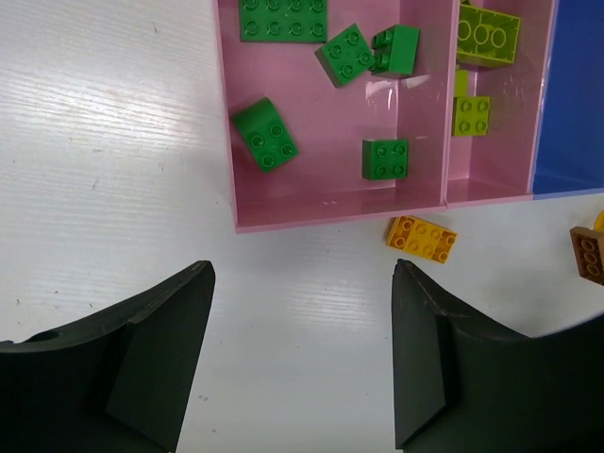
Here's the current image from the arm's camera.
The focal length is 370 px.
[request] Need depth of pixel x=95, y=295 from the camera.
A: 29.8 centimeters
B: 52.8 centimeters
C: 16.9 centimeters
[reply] A: 29.8 centimeters
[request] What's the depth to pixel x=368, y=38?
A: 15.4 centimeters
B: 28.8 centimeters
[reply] B: 28.8 centimeters
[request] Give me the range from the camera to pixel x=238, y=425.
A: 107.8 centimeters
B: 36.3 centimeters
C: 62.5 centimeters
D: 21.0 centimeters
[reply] B: 36.3 centimeters
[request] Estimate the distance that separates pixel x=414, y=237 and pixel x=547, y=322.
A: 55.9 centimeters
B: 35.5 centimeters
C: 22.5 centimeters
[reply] C: 22.5 centimeters
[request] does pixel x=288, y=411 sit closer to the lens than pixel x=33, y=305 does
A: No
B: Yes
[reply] A: No
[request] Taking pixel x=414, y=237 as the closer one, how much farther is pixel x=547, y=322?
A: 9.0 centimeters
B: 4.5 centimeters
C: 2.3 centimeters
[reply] A: 9.0 centimeters
